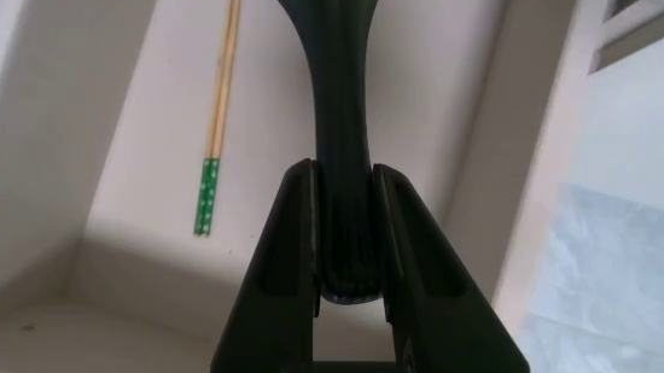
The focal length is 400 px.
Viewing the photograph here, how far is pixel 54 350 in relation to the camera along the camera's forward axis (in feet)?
0.86

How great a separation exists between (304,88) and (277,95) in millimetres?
27

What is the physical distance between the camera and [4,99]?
0.24m

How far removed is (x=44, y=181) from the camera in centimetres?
29.7

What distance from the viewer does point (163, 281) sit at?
363 mm

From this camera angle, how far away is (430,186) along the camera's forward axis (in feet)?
1.21

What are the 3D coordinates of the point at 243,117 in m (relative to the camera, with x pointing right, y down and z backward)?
(-0.085, -0.066, -0.374)

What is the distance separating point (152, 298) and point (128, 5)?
10.45 inches

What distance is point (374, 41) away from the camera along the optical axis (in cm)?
37.8

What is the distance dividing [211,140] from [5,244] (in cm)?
17.8

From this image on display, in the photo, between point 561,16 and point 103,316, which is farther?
point 103,316

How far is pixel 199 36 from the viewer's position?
376 millimetres

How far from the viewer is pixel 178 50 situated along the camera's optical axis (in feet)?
1.23

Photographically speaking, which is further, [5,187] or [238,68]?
[238,68]

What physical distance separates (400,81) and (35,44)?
0.29 metres

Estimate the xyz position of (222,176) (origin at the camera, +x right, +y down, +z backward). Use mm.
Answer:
(-104, -9, -370)

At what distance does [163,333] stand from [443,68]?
0.35 metres

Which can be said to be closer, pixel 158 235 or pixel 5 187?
pixel 5 187

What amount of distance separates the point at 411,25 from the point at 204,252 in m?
0.29

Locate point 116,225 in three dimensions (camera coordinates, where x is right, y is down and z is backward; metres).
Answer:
(-0.205, 0.037, -0.365)

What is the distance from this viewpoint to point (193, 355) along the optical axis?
317 millimetres
